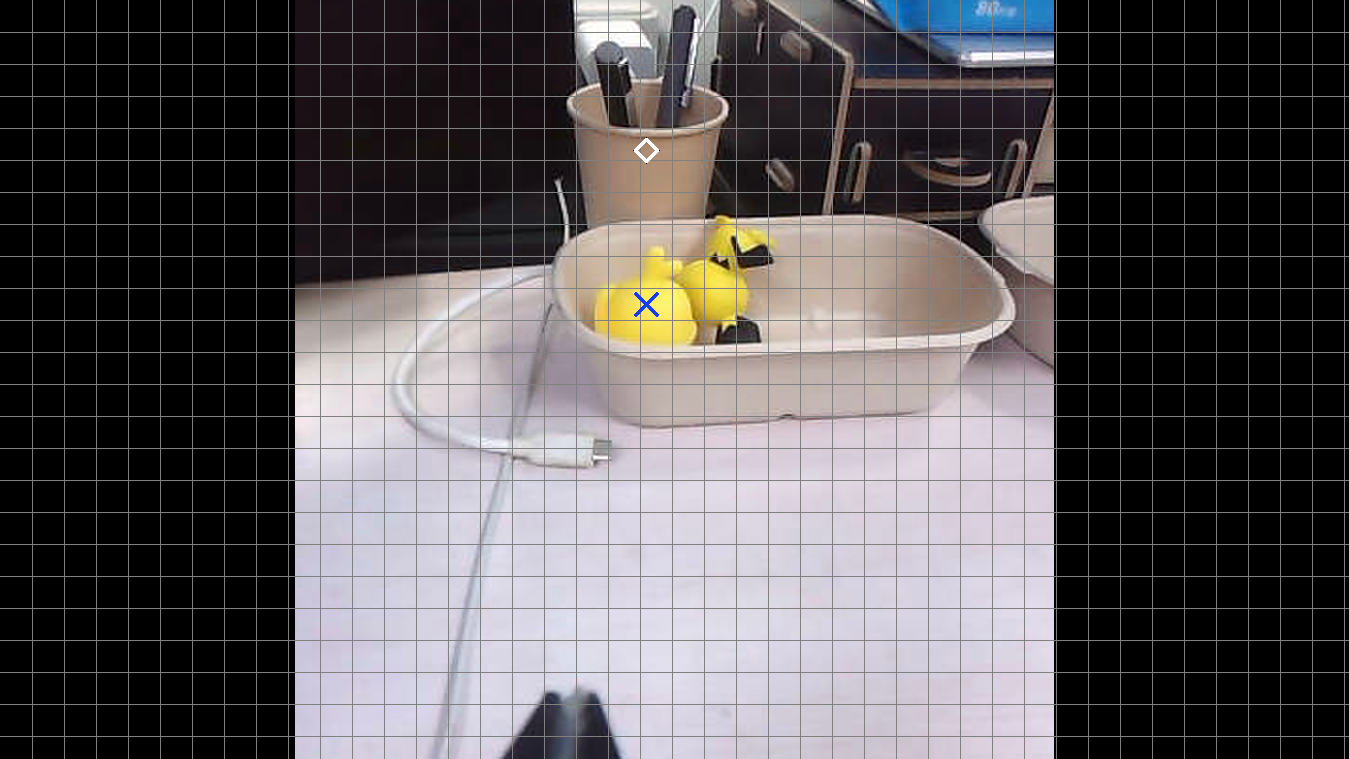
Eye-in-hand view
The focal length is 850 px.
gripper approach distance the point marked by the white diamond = 0.306 meters
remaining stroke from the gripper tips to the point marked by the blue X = 0.239 meters
